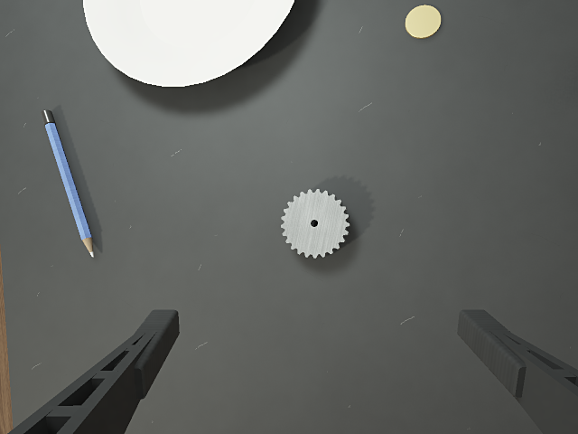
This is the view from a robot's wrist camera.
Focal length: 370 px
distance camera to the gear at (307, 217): 27.2 cm
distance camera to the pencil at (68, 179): 33.1 cm
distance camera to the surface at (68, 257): 33.3 cm
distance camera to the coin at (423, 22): 27.8 cm
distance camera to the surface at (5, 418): 142.5 cm
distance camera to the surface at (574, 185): 24.9 cm
